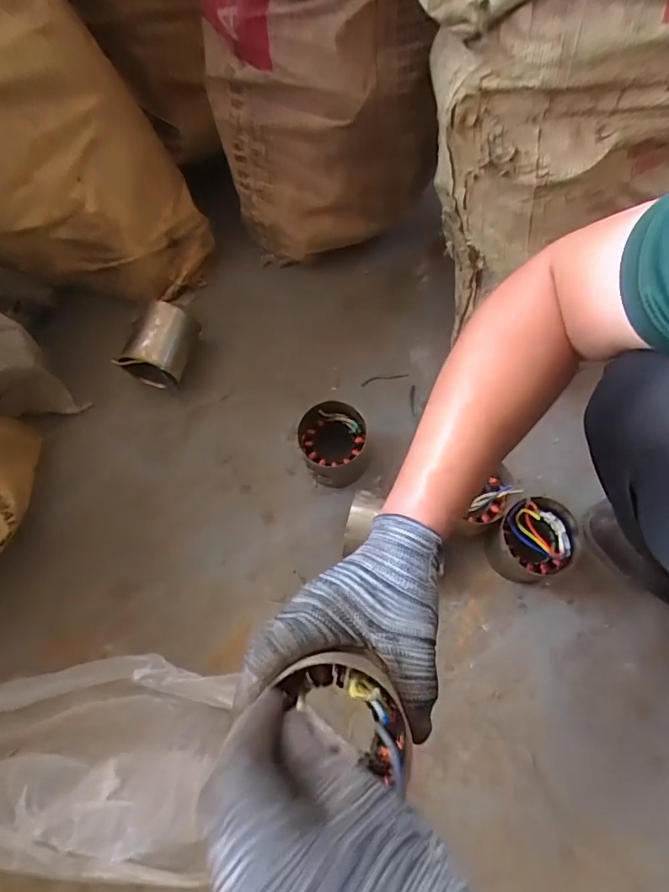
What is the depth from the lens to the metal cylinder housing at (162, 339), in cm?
79.1
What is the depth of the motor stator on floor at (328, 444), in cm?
72.0
